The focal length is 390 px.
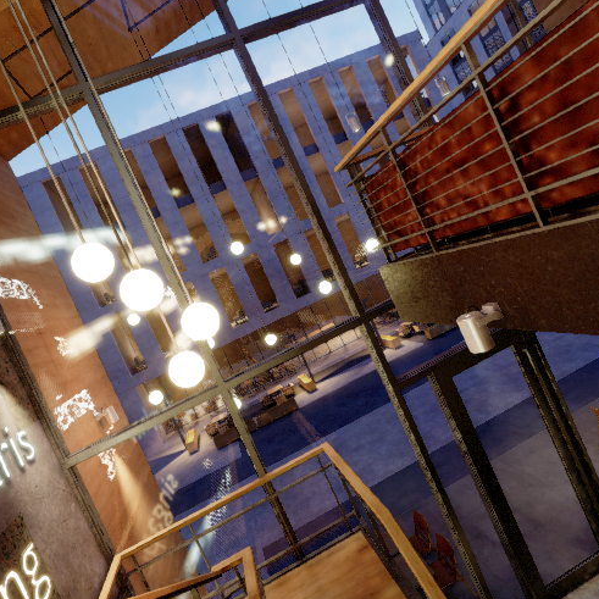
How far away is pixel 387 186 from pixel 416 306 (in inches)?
45.2

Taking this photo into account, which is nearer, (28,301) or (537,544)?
(28,301)

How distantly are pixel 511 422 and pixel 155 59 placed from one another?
11.3 metres

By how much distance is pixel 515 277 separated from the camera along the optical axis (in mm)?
2503

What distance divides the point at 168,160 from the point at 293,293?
1203cm

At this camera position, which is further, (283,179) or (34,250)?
(283,179)

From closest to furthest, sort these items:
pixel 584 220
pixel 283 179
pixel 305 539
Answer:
1. pixel 584 220
2. pixel 305 539
3. pixel 283 179

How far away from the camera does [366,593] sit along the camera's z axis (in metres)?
4.11

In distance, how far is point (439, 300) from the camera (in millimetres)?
3372

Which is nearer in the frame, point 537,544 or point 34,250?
point 34,250

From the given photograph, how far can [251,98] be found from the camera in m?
22.0

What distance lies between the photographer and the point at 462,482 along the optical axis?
8668mm

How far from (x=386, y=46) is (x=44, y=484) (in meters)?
6.79

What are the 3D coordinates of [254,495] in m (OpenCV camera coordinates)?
(-1.47, 6.14, 12.33)

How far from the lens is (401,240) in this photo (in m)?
3.74

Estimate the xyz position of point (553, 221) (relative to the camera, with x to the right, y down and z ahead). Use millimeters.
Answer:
(1435, -451, 2357)

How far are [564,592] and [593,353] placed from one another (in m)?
8.76

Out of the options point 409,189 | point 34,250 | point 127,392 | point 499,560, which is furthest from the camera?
point 127,392

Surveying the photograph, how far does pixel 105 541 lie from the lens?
14.5 feet

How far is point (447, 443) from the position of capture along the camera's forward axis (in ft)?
36.1

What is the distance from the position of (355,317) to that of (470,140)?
295 centimetres

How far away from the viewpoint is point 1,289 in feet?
15.1

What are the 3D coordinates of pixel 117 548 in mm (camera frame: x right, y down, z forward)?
(-2280, 3095, 4766)
